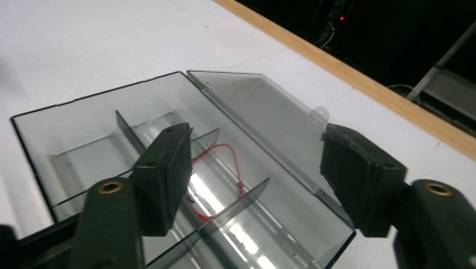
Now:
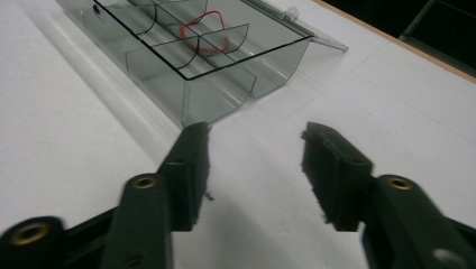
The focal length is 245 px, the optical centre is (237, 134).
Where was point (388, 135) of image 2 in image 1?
out of view
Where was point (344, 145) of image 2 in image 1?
on the gripper
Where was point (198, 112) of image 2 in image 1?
out of view
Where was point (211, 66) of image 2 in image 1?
[218, 263]
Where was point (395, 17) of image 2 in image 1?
[426, 47]
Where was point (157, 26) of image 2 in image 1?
hidden
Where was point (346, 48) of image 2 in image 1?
hidden
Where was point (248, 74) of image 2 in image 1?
out of view
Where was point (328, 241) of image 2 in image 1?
out of view
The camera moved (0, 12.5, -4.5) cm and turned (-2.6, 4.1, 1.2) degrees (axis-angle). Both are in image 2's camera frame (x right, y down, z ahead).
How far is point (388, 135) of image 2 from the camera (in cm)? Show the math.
Same point in image 1: out of view, so can't triangulate
Estimated depth ≈ 20.1 cm
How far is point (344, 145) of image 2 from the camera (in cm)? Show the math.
Same point in image 1: it moves with the camera, so can't triangulate
Estimated depth ≈ 8.2 cm
